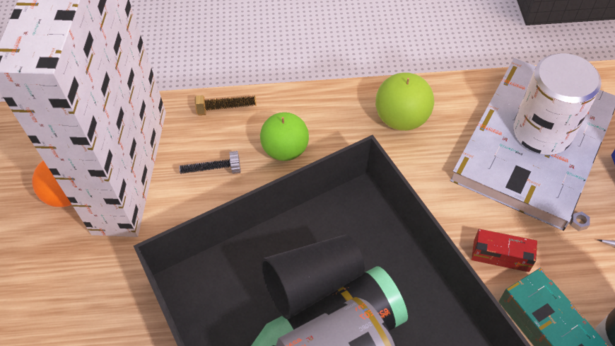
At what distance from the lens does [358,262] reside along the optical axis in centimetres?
67.3

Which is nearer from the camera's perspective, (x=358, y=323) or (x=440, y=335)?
(x=358, y=323)

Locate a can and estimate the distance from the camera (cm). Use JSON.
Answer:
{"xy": [556, 102], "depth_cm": 73.4}

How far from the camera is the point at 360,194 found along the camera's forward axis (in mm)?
815

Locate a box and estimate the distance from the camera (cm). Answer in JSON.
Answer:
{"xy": [504, 250], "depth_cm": 73.7}

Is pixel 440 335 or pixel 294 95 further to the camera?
pixel 294 95

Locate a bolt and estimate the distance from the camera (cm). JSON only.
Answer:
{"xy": [221, 103], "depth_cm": 88.2}

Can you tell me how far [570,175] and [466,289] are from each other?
215mm

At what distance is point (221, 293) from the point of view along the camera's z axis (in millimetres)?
748

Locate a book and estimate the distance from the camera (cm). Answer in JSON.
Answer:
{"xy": [523, 168], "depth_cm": 80.6}

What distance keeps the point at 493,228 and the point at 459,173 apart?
79 mm

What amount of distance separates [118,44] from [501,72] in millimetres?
524

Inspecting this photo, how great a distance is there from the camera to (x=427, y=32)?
1933mm

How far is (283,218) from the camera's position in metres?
0.80

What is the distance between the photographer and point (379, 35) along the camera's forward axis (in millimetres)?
1933

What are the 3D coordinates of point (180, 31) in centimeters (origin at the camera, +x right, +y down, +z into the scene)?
(-37.9, -42.2, 196.0)

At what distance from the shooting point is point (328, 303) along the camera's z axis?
670mm

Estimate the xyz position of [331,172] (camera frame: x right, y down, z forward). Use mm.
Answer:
(29, -1, 787)

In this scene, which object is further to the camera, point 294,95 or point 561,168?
point 294,95

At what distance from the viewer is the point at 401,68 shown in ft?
6.10

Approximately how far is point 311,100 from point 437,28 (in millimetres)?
1152
